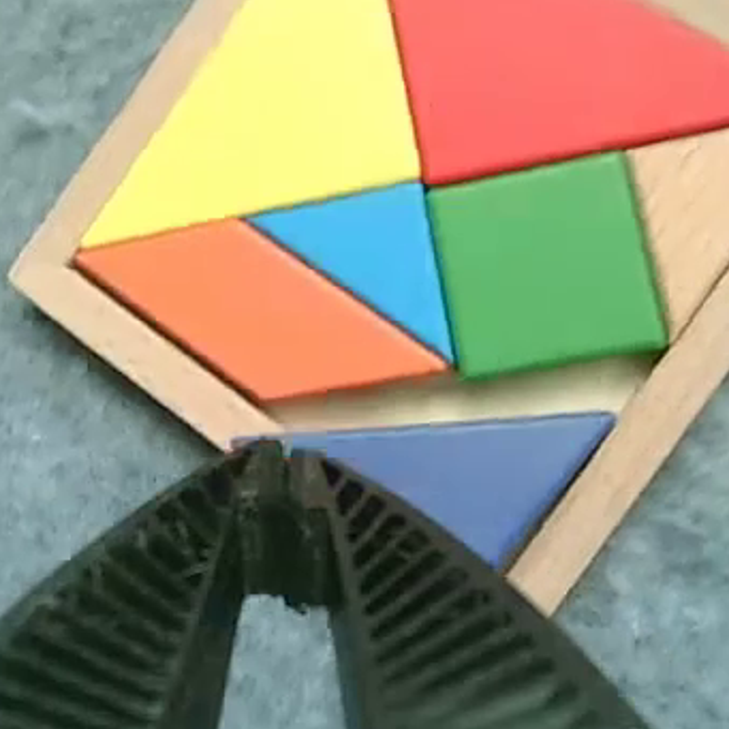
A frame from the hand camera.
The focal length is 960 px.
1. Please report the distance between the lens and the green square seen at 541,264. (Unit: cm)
16.7 cm.
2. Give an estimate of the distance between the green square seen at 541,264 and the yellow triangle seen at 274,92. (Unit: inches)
2.3 in.
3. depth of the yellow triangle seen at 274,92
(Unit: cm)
18.2 cm.
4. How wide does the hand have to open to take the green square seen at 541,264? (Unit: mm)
35 mm.
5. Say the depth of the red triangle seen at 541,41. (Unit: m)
0.173 m.
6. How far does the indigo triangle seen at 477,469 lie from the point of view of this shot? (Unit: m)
0.167 m.
